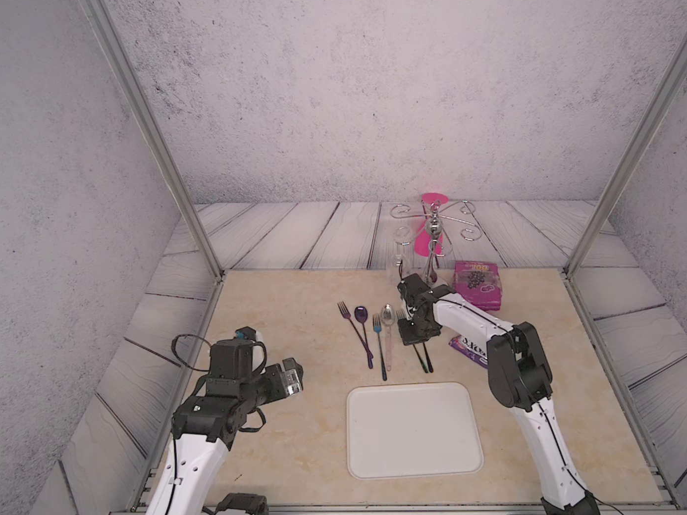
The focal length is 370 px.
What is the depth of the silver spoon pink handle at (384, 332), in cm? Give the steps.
Real size ≈ 17.0 cm
Edges: (384, 303), (384, 360)
Size in pixels = 360 − 303 = 57 px
Depth = focal length × real size ÷ size in pixels = 370 × 17.0 ÷ 57 = 110.4 cm
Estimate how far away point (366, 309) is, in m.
1.12
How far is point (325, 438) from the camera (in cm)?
88.4
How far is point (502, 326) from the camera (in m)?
0.66
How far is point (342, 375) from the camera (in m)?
0.99
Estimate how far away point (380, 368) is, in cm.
100.3
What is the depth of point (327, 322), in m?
1.11
